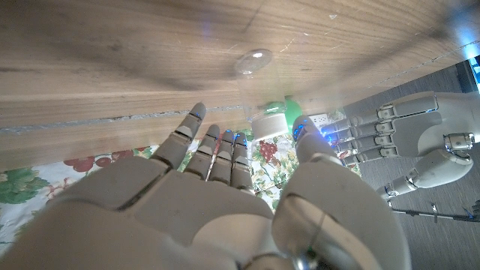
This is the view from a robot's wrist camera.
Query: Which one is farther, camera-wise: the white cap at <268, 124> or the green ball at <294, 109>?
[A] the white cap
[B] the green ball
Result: [B] the green ball
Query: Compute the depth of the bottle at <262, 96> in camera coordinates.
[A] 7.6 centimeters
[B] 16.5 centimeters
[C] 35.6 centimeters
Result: [B] 16.5 centimeters
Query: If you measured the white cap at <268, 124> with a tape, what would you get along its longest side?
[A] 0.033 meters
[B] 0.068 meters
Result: [A] 0.033 meters
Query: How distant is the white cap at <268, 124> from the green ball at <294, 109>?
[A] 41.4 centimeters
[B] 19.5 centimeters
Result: [B] 19.5 centimeters
